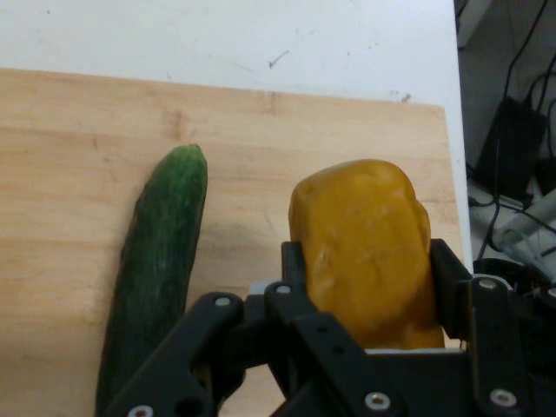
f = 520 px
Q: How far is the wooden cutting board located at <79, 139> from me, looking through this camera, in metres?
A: 0.339 m
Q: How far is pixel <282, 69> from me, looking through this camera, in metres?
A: 0.407 m
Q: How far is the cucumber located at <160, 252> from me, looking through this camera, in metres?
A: 0.279 m
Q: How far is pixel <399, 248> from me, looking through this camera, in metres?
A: 0.178 m
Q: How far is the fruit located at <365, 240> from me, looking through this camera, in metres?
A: 0.178 m
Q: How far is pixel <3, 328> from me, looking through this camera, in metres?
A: 0.286 m
